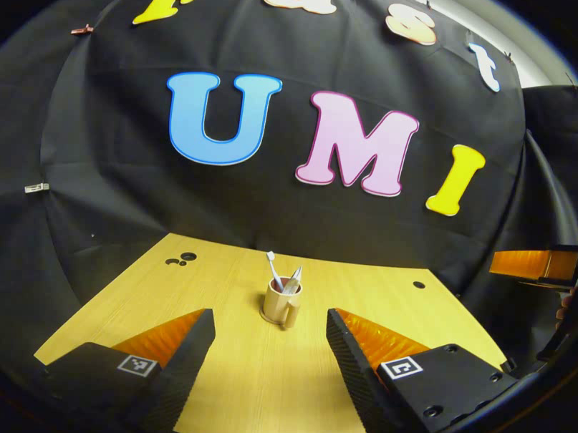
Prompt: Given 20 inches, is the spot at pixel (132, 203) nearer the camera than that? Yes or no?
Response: no

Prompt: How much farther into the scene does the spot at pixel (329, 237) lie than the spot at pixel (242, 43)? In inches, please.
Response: 11.5 inches

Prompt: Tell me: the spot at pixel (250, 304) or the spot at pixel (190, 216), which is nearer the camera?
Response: the spot at pixel (250, 304)

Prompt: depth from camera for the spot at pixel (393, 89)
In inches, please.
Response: 21.3 inches

